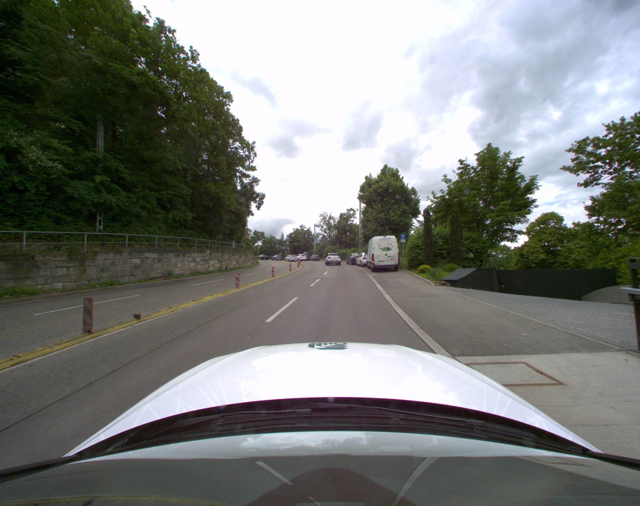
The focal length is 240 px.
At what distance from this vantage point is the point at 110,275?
38.4ft

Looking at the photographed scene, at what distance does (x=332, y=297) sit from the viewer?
828 cm

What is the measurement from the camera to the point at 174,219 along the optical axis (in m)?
17.7

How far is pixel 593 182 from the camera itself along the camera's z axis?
60.8 ft

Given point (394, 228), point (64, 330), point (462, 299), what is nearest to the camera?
point (64, 330)

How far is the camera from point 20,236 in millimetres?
9784

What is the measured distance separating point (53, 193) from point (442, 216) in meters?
22.9

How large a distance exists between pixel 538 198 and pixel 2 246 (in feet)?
94.2

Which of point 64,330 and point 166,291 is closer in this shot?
point 64,330

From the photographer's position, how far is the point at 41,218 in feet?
34.5

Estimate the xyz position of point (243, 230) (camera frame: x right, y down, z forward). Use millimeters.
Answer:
(-10973, -2770, 32385)

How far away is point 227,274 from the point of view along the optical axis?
799 inches

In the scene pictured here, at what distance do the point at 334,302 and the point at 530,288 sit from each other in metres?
14.4

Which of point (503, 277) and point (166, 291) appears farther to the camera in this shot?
point (503, 277)

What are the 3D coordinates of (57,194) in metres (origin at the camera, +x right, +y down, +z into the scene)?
(-12.50, -2.64, 11.19)

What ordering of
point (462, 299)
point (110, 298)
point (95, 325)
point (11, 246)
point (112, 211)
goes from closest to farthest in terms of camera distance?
1. point (95, 325)
2. point (462, 299)
3. point (110, 298)
4. point (11, 246)
5. point (112, 211)

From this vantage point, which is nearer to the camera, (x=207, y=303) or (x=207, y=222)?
(x=207, y=303)

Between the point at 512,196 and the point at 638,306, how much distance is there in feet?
49.5

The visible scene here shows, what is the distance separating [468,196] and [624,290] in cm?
1633

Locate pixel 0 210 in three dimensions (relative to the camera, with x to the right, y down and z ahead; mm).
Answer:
(-12846, -1622, 9483)

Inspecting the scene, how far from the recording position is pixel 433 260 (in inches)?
579

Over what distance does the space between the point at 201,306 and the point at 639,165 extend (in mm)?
28223

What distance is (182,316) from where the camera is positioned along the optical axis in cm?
593
